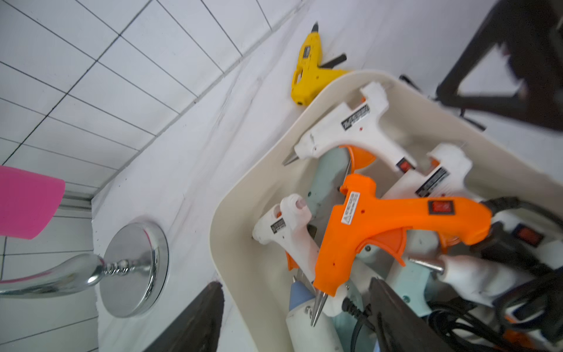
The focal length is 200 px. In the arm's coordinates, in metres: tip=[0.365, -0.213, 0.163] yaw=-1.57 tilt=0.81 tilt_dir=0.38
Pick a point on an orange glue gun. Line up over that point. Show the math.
Orange glue gun: pixel (370, 220)
Spot straight below the gripper: (321, 266)
Offset right in the picture: about 0.040 m
Offset up in the picture: about 0.033 m
Picture right, in the arm's axes = (cos(yaw), sin(yaw)) = (cos(-1.57), sin(-1.57)) = (0.001, -1.000)
Picture up, in the arm's axes = (-sin(yaw), cos(yaw)) = (1.000, 0.001)
Move = offset right * picture right + offset up * picture up = 0.040 * (0.001, -1.000) + 0.033 * (1.000, 0.001) = (0.033, -0.040) m
New position = tip + move = (0.365, -0.213) + (0.033, -0.040) = (0.398, -0.253) m
Length of the move = sqrt(0.033^2 + (-0.040)^2) = 0.052 m
Lined up already (within 0.02 m)? 0.052 >= 0.02, so no
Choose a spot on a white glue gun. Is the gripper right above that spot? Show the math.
White glue gun: pixel (347, 126)
Spot straight below the gripper: (321, 266)
Offset right in the picture: about 0.028 m
Offset up in the picture: about 0.114 m
Picture right, in the arm's axes = (cos(yaw), sin(yaw)) = (cos(-1.57), sin(-1.57)) = (0.001, -1.000)
Picture up, in the arm's axes = (-sin(yaw), cos(yaw)) = (1.000, 0.001)
Move = offset right * picture right + offset up * picture up = 0.028 * (0.001, -1.000) + 0.114 * (1.000, 0.001) = (0.114, -0.028) m
New position = tip + move = (0.365, -0.213) + (0.114, -0.028) = (0.479, -0.241) m
Length of the move = sqrt(0.114^2 + (-0.028)^2) = 0.117 m
Lined up (within 0.02 m)? 0.117 >= 0.02, so no
